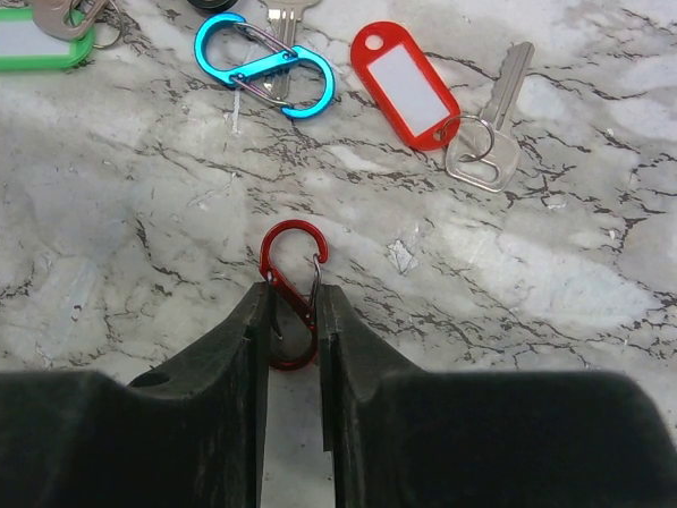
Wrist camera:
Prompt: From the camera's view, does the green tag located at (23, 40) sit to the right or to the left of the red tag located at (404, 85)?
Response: left

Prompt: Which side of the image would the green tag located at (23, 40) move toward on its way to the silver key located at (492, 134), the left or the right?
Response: right

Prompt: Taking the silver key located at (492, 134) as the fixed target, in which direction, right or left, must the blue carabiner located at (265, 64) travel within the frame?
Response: right

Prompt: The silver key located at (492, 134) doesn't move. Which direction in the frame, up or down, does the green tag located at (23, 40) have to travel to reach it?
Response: down

